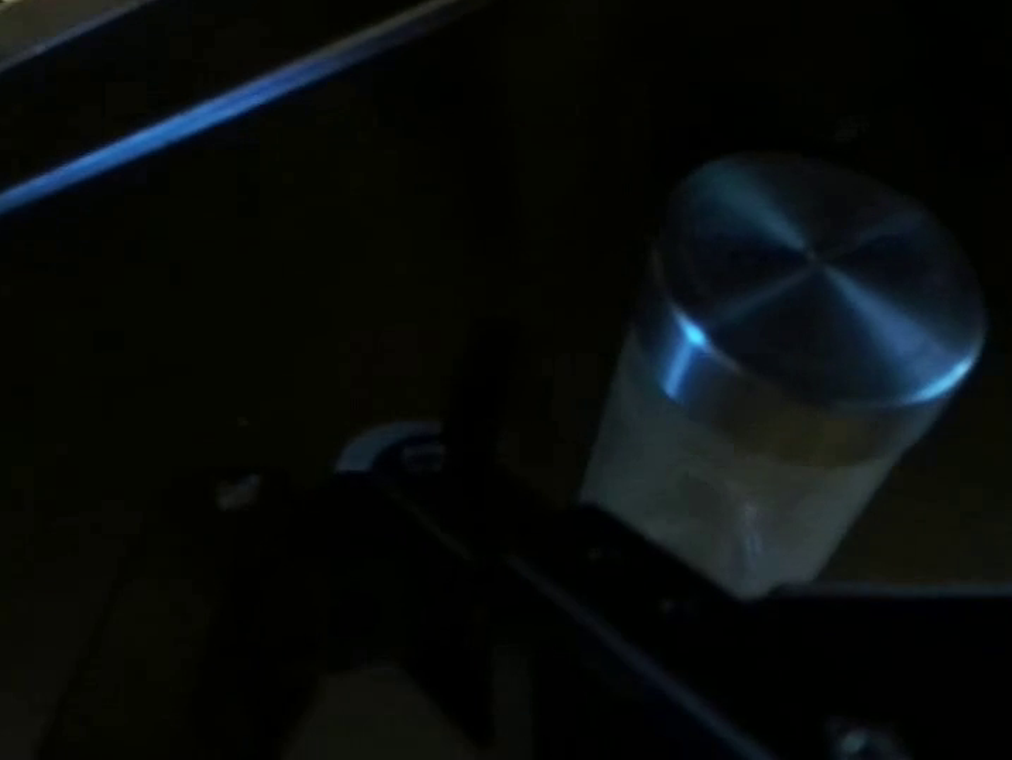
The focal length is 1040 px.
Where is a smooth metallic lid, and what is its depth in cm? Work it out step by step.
Location: (815, 312)
Opposite edges: (652, 271), (983, 319)
Size in the image = sqrt((983 - 652)^2 + (319 - 271)^2) = 334 px
True size ≈ 4.4 cm
Distance = focal length * true size / size in the image = 1040 * 4.4 / 334 = 13.7 cm
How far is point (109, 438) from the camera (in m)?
0.18
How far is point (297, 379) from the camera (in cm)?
17.8
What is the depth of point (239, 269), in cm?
15.7
